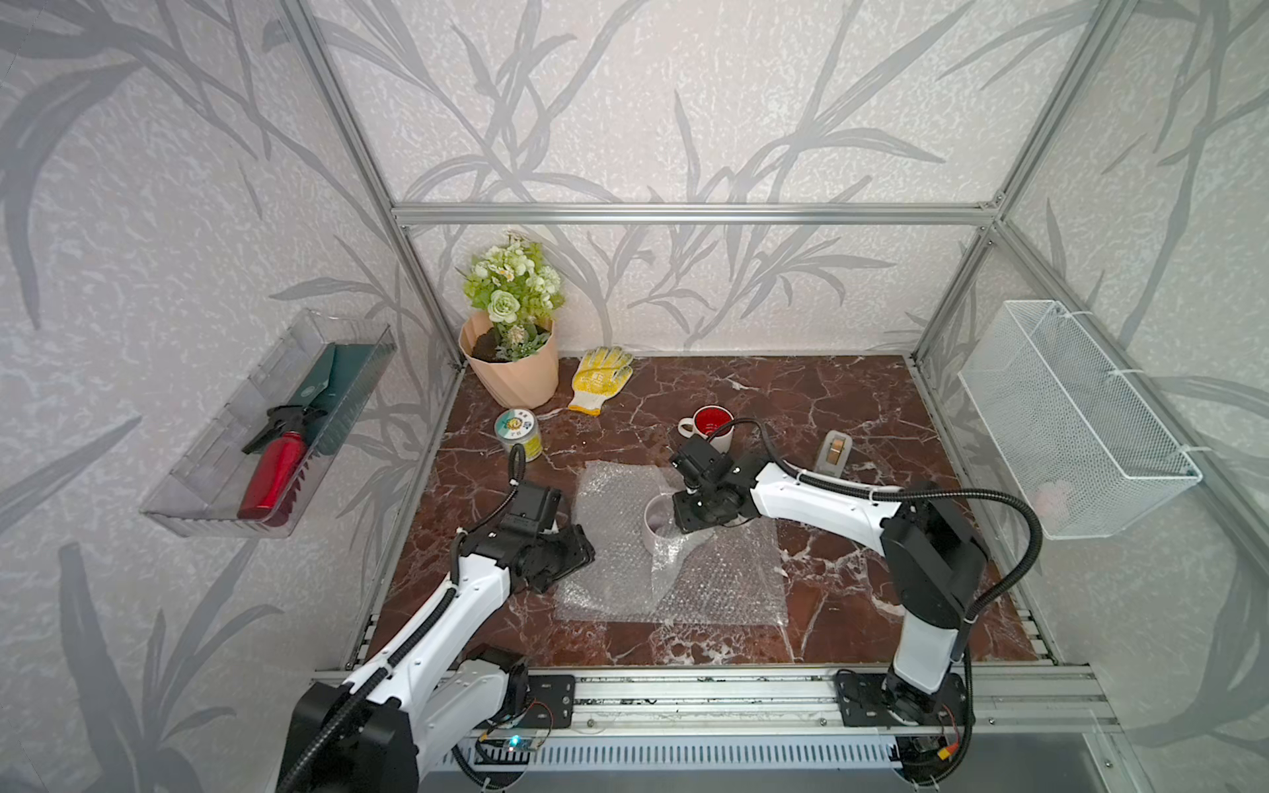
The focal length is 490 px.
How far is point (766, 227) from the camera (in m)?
1.01
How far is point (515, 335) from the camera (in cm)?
99.5
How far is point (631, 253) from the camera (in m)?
1.05
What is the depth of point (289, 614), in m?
0.74
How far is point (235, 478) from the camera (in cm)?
63.6
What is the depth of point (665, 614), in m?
0.84
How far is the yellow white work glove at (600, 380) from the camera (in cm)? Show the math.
Edges: (576, 370), (623, 389)
Real size ~ 12.6 cm
Size in pixels = sqrt((623 - 576)**2 + (389 - 370)**2) = 51 px
Distance from the camera = focal length * real size / size in pixels = 490 * 12.6 / 51 = 121.1 cm
